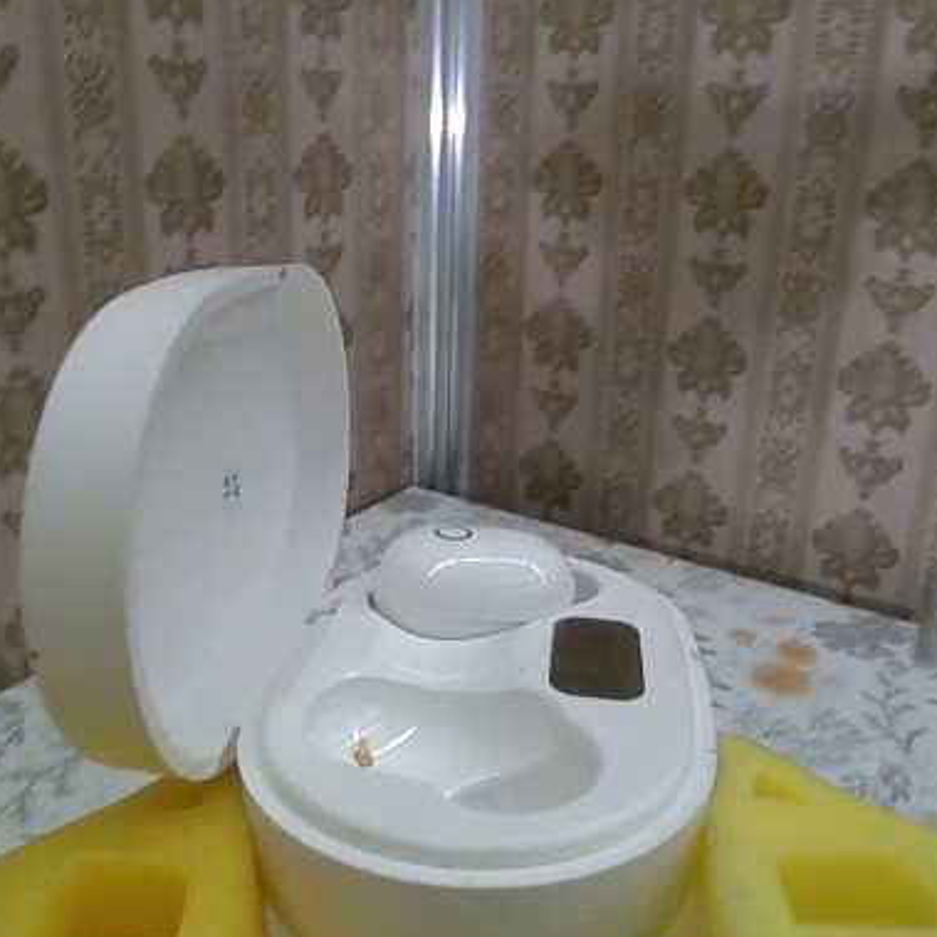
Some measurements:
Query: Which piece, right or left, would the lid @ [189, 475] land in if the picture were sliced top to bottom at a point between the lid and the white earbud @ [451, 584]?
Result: left
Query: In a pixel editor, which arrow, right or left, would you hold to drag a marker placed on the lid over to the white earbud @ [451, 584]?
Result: right
